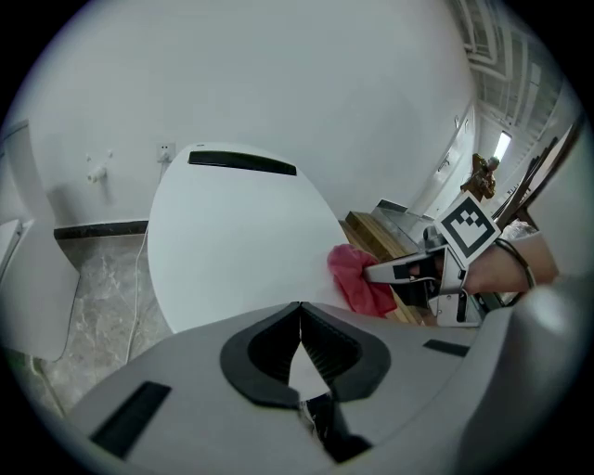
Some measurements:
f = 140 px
### Estimate the distance that separates point (x=347, y=222) and the cloth at (x=357, y=279). No need to be exact. Write numbers in words.
Forty-four inches

### Which is at less depth: the cloth at (x=357, y=279) or point (x=347, y=222)?
The cloth at (x=357, y=279)

### Camera-to-point (x=294, y=191) range? No need to be exact. Write numbers in words.
Fourteen inches

### Please report how much more distance separates the camera from point (x=223, y=133) than from point (x=226, y=231). No need to be exact. Write numbers in words.
Ten inches

### depth from camera for point (x=394, y=263)
No need to be exact. Write numbers in words.
Six inches

### How long would a straight line from point (x=223, y=133) to point (x=346, y=319) be? No need to be exact. Write numbers in words.
Twenty-seven inches

